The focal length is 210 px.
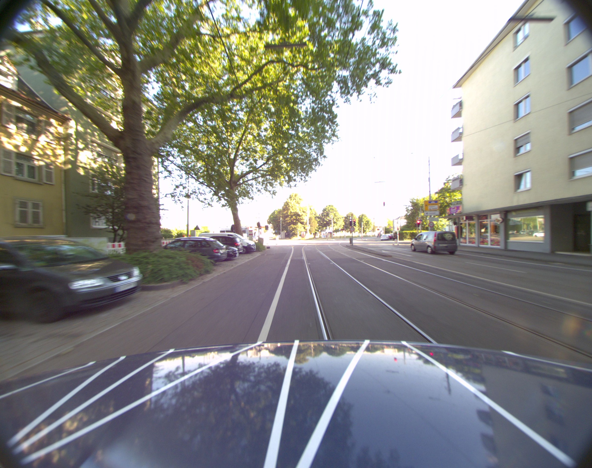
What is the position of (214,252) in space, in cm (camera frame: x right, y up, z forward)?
(-424, -85, 1066)

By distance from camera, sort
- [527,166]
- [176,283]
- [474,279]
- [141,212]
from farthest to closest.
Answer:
[527,166] > [474,279] > [141,212] > [176,283]

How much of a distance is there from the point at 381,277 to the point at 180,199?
1862 cm

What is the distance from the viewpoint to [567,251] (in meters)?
13.4

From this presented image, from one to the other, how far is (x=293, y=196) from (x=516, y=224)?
55.0 m

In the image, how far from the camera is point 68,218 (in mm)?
15409

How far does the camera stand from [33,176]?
549 inches

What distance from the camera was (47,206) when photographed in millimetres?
14379

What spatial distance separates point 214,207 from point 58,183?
1076 centimetres

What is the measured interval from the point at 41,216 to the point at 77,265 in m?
15.3

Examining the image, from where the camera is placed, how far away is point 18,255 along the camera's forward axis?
416 cm

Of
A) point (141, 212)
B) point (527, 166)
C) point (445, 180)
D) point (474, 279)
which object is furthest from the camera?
point (445, 180)

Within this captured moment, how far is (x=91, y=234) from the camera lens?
16.9m

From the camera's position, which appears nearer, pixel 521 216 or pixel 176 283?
pixel 176 283

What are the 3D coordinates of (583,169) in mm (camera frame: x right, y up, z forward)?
(16218, 3783, 11769)

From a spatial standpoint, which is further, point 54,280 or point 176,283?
point 176,283

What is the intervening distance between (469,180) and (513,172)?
17.0 feet

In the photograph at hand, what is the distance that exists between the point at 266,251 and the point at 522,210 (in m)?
20.9

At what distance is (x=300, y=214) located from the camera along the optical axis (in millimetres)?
65792

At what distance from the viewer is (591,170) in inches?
449

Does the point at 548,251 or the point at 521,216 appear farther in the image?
the point at 521,216

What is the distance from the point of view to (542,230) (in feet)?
45.6

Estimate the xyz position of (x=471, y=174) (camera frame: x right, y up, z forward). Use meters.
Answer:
(17.55, 6.22, 20.93)
